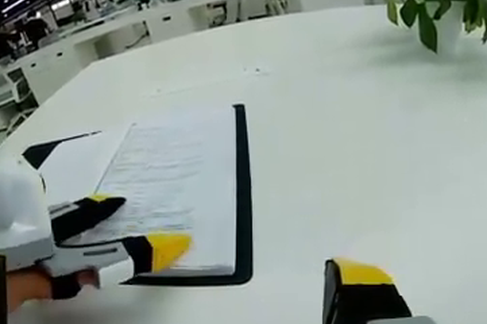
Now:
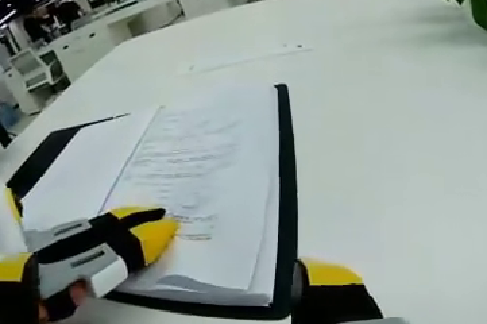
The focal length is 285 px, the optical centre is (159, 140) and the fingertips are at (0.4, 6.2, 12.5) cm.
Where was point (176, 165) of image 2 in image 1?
[149, 172]
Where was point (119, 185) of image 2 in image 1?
[101, 189]
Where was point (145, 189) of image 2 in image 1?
[123, 192]
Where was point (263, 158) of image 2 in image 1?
[223, 167]
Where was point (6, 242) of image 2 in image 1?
[38, 214]
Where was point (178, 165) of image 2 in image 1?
[151, 172]
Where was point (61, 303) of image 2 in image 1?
[69, 283]
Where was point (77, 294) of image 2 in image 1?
[83, 280]
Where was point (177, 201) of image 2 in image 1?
[152, 201]
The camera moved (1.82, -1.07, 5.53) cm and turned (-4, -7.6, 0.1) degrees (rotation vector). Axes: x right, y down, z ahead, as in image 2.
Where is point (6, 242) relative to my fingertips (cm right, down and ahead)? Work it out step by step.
Match in image 1: (38, 214)
Lens distortion: too large to triangulate
Estimated depth ≈ 14.4 cm
Right of the camera ≈ -9.1 cm
Down from the camera ≈ 6.0 cm
From the fingertips = (right, down, depth) − fingertips = (-9.1, 6.0, 14.4) − (0.4, 6.2, 12.5) = (-9.5, -0.2, 1.9) cm
Between the fingers? no
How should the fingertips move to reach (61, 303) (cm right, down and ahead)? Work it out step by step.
Match in image 1: (69, 283)
Lens distortion: too large to triangulate
Estimated depth ≈ 16.2 cm
Right of the camera ≈ -6.6 cm
Down from the camera ≈ 11.0 cm
From the fingertips = (right, down, depth) − fingertips = (-6.6, 11.0, 16.2) − (0.4, 6.2, 12.5) = (-7.0, 4.8, 3.7) cm
Between the fingers? no
